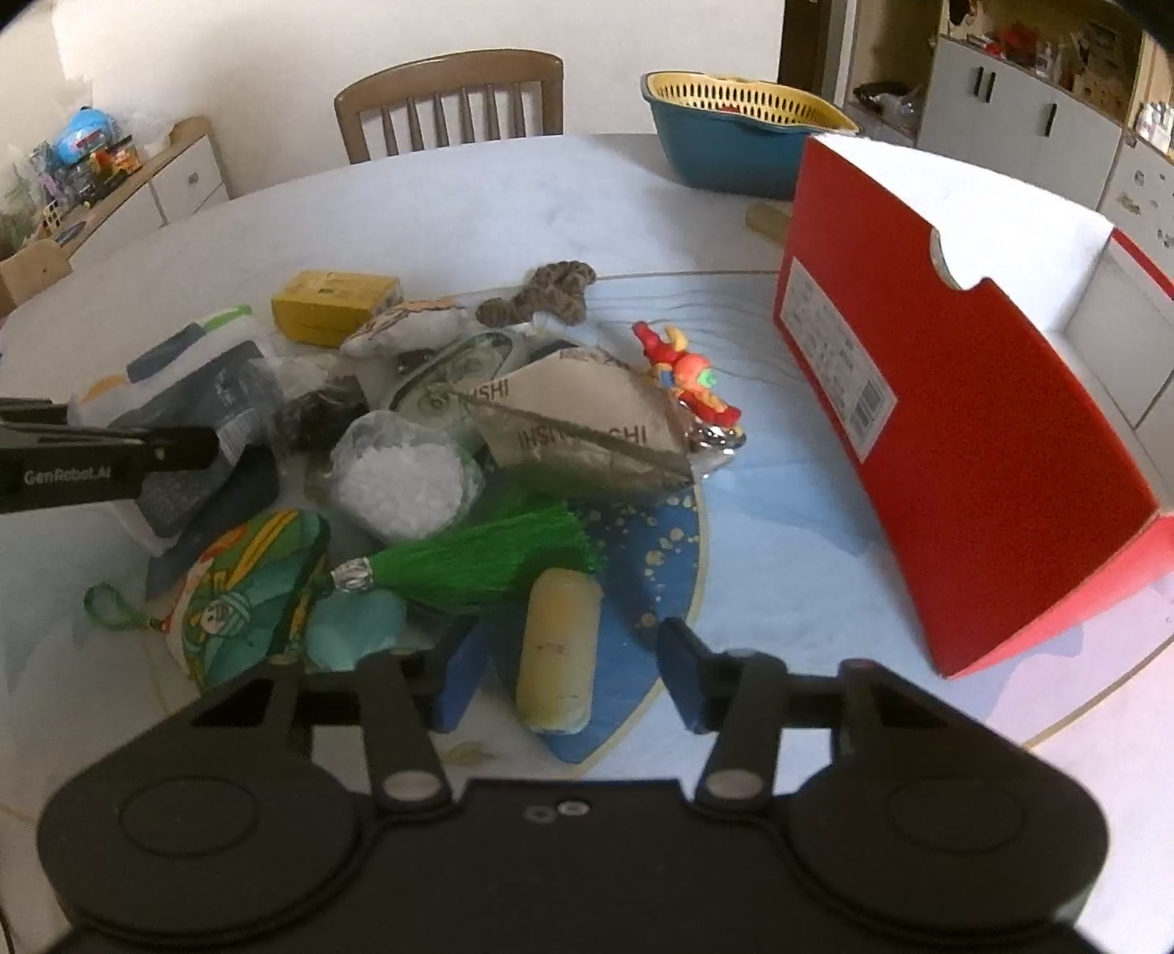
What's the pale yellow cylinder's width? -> 2.2cm
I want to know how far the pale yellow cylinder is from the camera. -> 15.6cm
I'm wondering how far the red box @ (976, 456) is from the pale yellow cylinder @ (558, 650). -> 14.2cm
